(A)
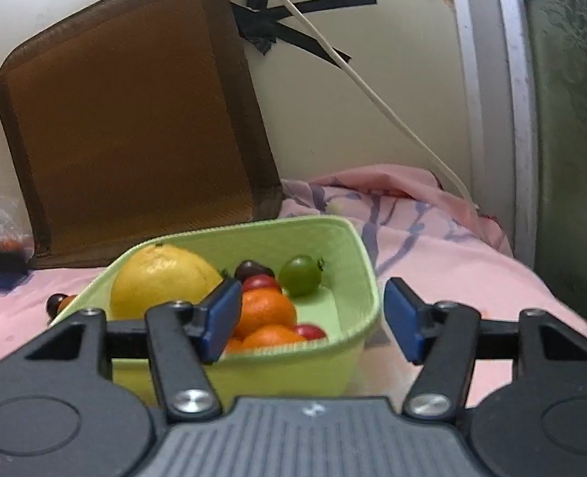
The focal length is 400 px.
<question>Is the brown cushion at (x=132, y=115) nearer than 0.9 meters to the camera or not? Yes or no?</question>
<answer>Yes</answer>
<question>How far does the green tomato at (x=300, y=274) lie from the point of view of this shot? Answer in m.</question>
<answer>0.292 meters</answer>
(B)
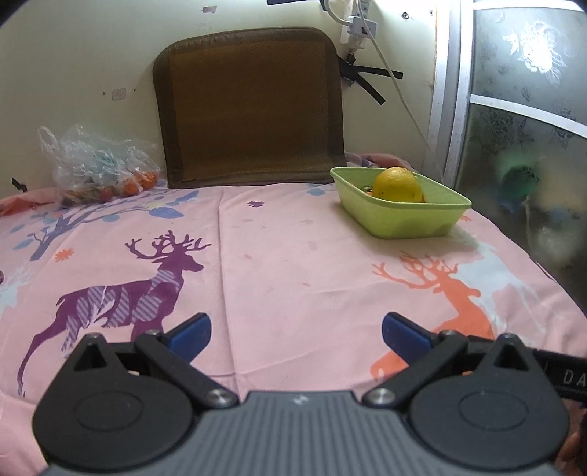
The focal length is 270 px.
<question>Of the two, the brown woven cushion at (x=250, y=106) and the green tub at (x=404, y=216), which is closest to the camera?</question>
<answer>The green tub</answer>
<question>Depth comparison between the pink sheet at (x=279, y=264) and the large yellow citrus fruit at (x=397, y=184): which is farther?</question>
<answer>The large yellow citrus fruit</answer>
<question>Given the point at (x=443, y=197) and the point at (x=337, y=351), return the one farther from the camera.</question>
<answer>The point at (x=443, y=197)</answer>
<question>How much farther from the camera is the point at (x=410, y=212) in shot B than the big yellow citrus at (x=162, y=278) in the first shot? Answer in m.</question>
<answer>0.105 meters</answer>
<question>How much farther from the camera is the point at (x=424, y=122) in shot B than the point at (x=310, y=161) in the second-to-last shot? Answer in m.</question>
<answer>0.129 meters</answer>
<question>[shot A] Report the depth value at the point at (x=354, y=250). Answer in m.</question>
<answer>0.253 meters</answer>
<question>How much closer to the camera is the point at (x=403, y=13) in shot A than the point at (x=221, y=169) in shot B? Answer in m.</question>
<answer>0.117 meters</answer>
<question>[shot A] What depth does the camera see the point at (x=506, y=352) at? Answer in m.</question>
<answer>0.088 meters</answer>
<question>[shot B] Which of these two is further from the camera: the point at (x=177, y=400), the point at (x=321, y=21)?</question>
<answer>The point at (x=321, y=21)</answer>
